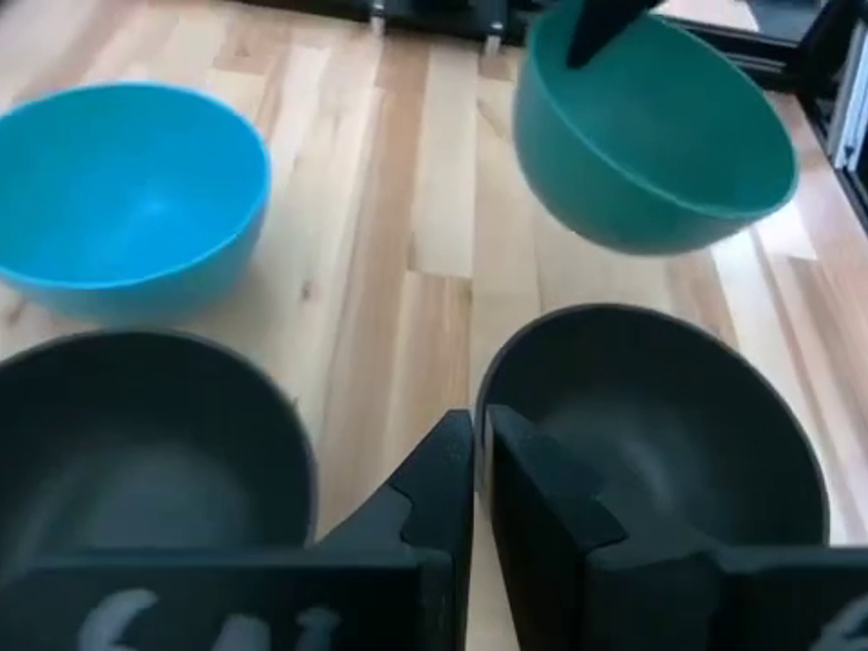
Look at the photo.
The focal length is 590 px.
- What is the forward (approach-axis) distance from the jaw tips to the black bowl at 619,378?
- 7.1 in
- What is the forward (approach-axis) distance from the jaw tips to the cyan bowl at 655,147?
- 10.1 in
- What is the forward (approach-axis) distance from the jaw tips to the blue bowl at 103,192?
- 9.9 in
- Which way to the cyan bowl at 655,147 from the tool tip, left or right?
- Right
- Is the blue bowl at 103,192 positioned to the left or right of the gripper in this frame?
- Left
- Relative to my fingertips, how far to the side is the black bowl at 619,378?
- 3.6 in to the right
